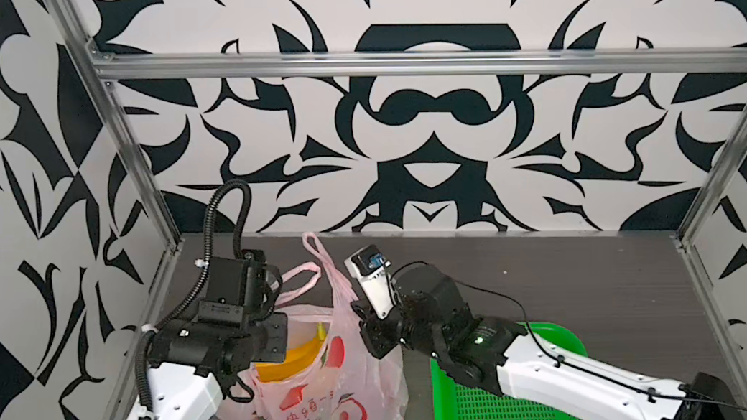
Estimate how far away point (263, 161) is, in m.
1.142
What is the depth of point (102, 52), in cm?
94.4
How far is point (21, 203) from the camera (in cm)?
80.5
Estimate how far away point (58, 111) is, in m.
0.889
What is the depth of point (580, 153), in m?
1.138
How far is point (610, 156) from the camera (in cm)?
115.1
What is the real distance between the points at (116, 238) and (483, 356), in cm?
83.0
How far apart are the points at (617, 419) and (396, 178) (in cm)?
78.6
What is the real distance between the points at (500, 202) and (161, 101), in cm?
72.2
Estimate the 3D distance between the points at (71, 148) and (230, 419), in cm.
53.3
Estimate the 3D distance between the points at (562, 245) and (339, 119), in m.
0.571
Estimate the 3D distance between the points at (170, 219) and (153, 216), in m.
0.047
